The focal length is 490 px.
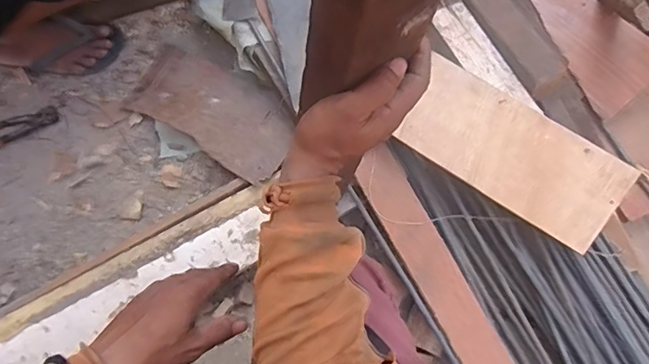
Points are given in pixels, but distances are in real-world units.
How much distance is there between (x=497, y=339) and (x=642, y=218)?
345 mm

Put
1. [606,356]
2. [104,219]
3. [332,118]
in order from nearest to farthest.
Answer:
[332,118], [606,356], [104,219]

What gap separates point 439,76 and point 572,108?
226 millimetres

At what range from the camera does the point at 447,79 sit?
725 millimetres

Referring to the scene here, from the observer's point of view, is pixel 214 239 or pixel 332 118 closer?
pixel 332 118

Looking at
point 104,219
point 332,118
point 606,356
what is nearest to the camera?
point 332,118

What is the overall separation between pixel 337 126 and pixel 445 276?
17.07 inches

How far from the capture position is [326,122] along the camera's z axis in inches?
14.66

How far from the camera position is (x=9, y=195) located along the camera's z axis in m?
0.81

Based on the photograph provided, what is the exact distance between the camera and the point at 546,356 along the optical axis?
736 mm

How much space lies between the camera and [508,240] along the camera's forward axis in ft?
2.45

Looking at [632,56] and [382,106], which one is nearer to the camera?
[382,106]

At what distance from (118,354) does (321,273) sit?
0.17 metres

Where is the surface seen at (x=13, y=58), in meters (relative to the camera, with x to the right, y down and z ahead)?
(-0.569, -0.226, 0.853)

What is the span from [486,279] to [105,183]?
0.66 meters

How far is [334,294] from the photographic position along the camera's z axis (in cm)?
38.7

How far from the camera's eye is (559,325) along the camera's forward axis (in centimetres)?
72.5

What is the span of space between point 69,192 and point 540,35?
806 mm

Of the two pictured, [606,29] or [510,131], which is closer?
[510,131]

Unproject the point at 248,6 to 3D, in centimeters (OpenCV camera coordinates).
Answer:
(-12.9, -29.4, 81.1)

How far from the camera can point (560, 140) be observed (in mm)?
700

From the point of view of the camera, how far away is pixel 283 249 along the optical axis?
0.39 metres

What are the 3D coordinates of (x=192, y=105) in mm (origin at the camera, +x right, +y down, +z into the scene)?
(-238, -137, 860)
